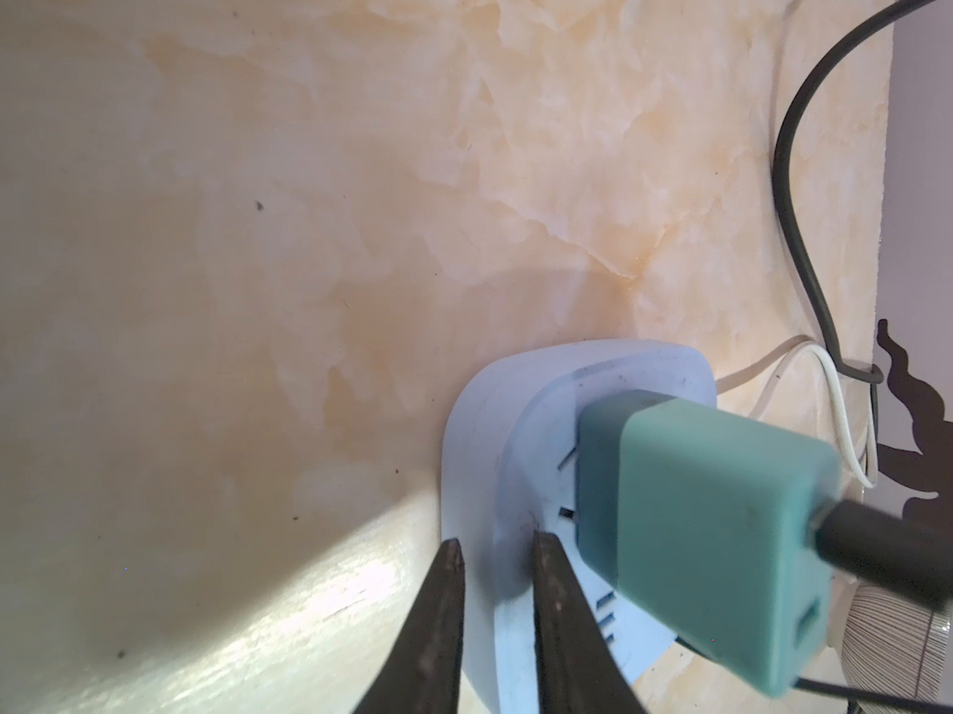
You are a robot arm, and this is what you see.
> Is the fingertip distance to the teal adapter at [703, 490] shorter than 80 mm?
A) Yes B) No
A
